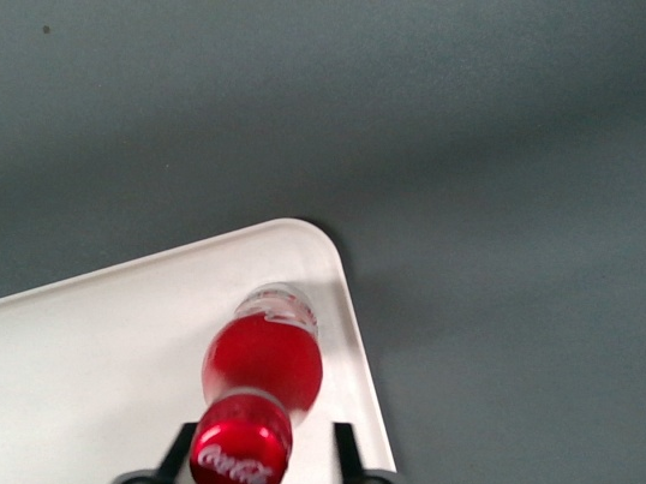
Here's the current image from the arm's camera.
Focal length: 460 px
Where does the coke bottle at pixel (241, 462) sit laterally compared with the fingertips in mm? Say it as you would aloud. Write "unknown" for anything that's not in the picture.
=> three millimetres to the left
